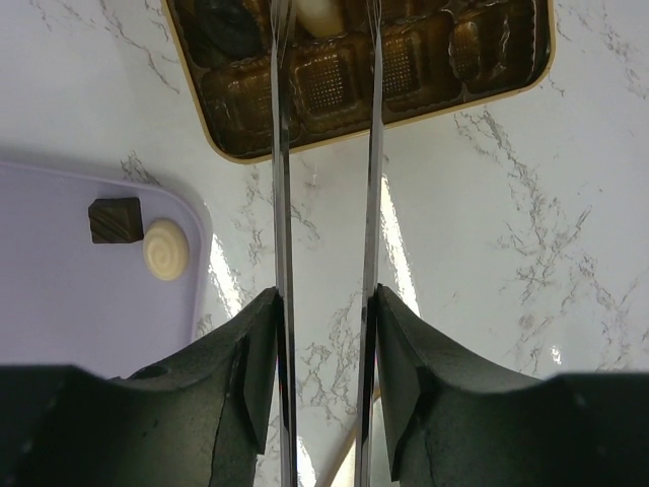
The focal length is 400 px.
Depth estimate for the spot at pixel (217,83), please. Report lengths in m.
0.192 m
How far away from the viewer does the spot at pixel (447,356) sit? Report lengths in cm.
8.3 cm
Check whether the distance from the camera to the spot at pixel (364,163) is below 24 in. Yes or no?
Yes
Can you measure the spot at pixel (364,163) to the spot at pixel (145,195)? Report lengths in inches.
5.5 in
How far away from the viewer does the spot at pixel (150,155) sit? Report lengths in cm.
24.3 cm
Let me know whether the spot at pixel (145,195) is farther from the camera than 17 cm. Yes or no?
Yes
